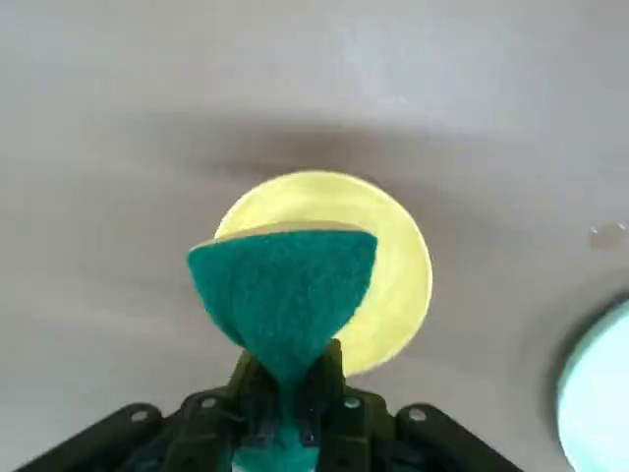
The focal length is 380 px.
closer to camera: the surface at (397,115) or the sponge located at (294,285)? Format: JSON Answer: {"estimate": "sponge located at (294,285)"}
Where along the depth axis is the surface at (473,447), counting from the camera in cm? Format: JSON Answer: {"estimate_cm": 8.6}
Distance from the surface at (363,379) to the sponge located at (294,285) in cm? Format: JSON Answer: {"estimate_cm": 17.6}
